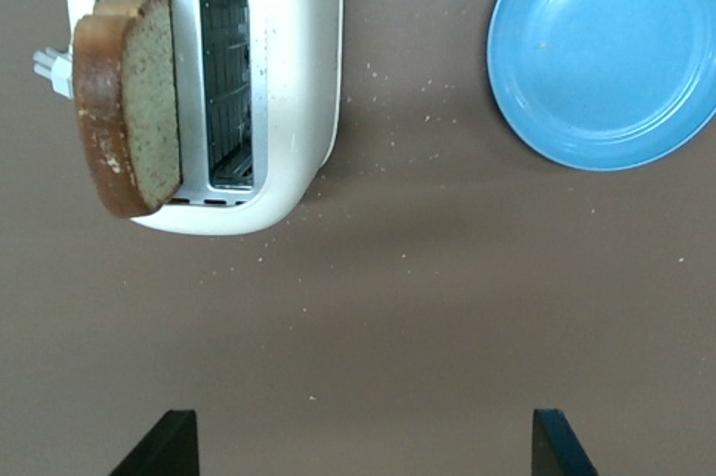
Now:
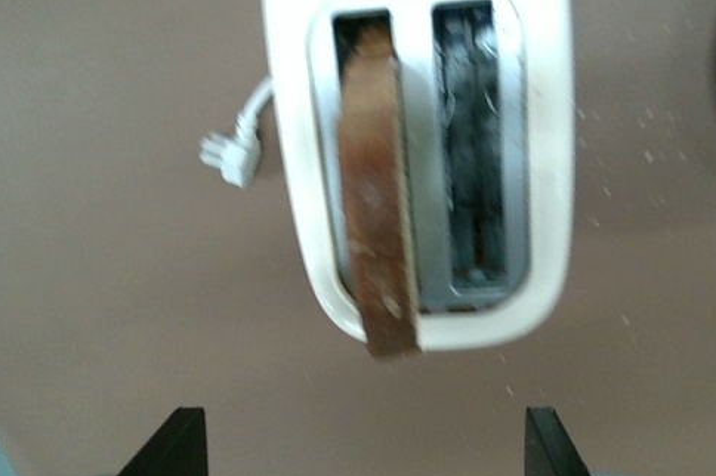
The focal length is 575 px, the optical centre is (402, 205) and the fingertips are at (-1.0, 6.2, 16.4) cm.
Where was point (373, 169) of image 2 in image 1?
[100, 55]
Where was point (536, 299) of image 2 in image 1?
[274, 198]
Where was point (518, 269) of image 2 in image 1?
[261, 174]
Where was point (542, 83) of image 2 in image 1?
[277, 23]
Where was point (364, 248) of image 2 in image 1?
[86, 112]
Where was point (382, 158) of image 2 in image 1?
[108, 49]
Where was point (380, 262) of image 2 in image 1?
[100, 125]
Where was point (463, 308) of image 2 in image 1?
[216, 201]
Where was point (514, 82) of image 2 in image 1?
[259, 21]
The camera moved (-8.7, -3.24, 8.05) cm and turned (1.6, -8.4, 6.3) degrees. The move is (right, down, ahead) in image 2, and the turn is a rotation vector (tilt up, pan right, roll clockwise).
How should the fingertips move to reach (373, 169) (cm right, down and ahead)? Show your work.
Same point in image 1: (100, 55)
Lens distortion: small
With the camera's turn undone = (100, 55) rotated by (-1.6, 8.4, -6.3) degrees = (189, 108)
Shift in x = 189 - 373 = -184 px
Pixels from centre = 189 - 402 = -213 px
Depth = (focal length * move right - pixels from centre * move ahead) / shift = (575 * (-8.7) - (-213) * 8.05) / (-184) = (-5002.5 - (-1714.65)) / (-184) = -3287.85 / (-184) = 17.9 cm
Right of the camera = (x - centre x) * depth / focal length = (373 - 402) * 17.9 / 575 = -0.9 cm
Down from the camera = (y - centre y) * depth / focal length = (169 - 205) * 17.9 / 575 = -1.1 cm
Offset = (right, down, depth) - fingertips = (-0.9, -1.1, 17.9) - (-1.0, 6.2, 16.4) = (0.1, -7.3, 1.5) cm
Would closing now pinch that exact spot? no
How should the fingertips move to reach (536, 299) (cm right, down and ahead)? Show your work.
Same point in image 1: (274, 198)
Lens distortion: small
With the camera's turn undone = (274, 198) rotated by (-1.6, 8.4, -6.3) degrees = (361, 223)
Shift in x = 361 - 536 = -175 px
Pixels from centre = 361 - 402 = -41 px
Depth = (focal length * move right - pixels from centre * move ahead) / shift = (575 * (-8.7) - (-41) * 8.05) / (-175) = (-5002.5 - (-330.05)) / (-175) = -4672.45 / (-175) = 26.7 cm
Right of the camera = (x - centre x) * depth / focal length = (536 - 402) * 26.7 / 575 = 6.2 cm
Down from the camera = (y - centre y) * depth / focal length = (299 - 205) * 26.7 / 575 = 4.4 cm
Offset = (right, down, depth) - fingertips = (6.2, 4.4, 26.7) - (-1.0, 6.2, 16.4) = (7.2, -1.8, 10.3) cm
Would closing now pinch that exact spot? no
